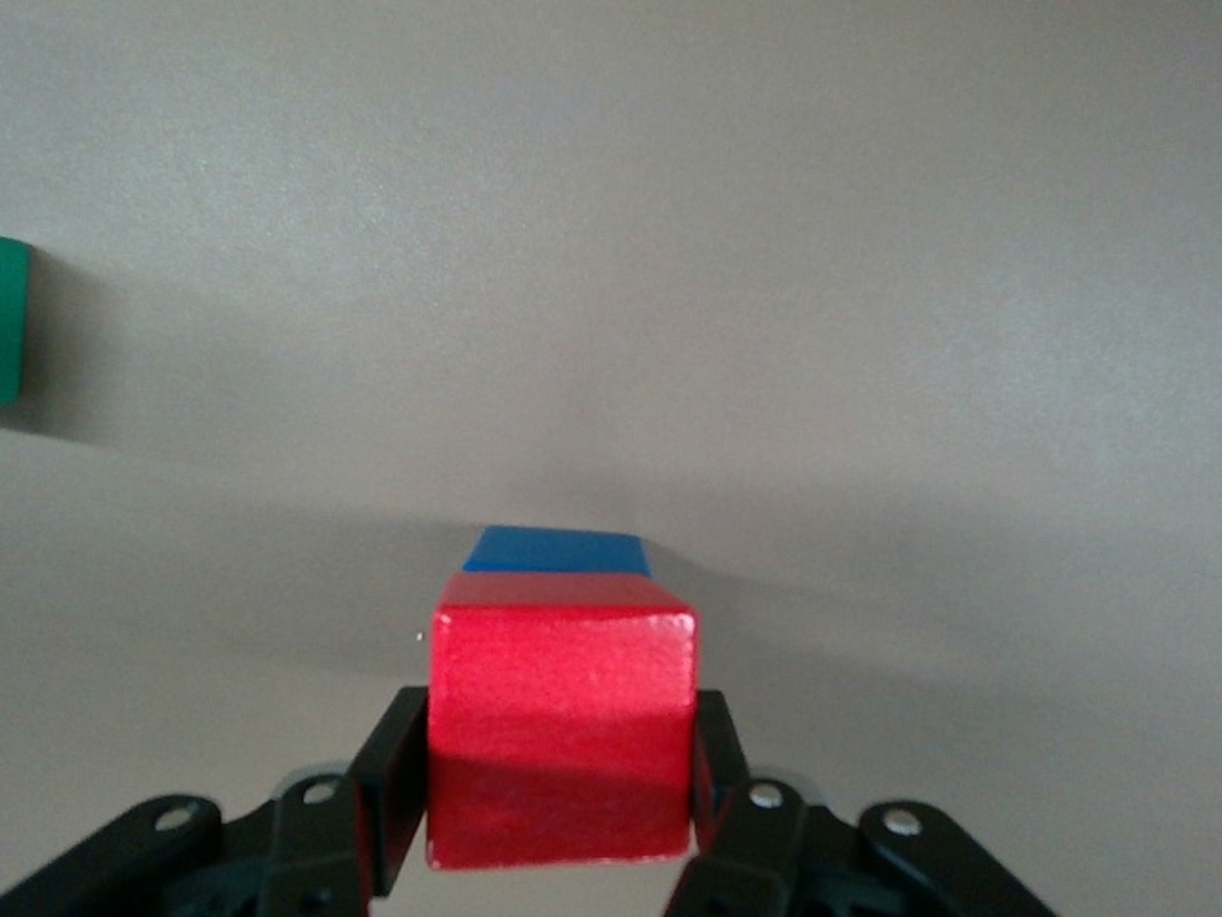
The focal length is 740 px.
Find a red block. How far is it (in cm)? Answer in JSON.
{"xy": [560, 717], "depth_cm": 13.9}
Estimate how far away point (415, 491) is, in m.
0.229
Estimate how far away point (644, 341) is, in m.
0.226
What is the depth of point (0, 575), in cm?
22.9
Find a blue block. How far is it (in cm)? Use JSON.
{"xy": [552, 553], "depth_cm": 20.8}
